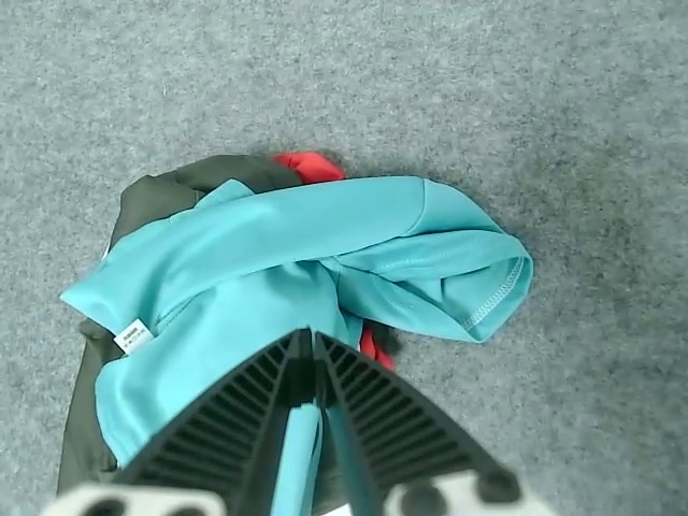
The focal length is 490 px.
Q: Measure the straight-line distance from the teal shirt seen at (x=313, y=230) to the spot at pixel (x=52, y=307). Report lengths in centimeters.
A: It's about 20.6 centimetres.
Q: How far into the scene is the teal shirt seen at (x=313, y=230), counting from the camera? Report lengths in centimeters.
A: It's about 24.8 centimetres away.
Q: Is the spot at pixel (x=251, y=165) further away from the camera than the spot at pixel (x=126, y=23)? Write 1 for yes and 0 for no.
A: 0
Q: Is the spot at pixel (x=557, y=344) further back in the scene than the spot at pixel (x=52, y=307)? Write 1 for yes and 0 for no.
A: 0
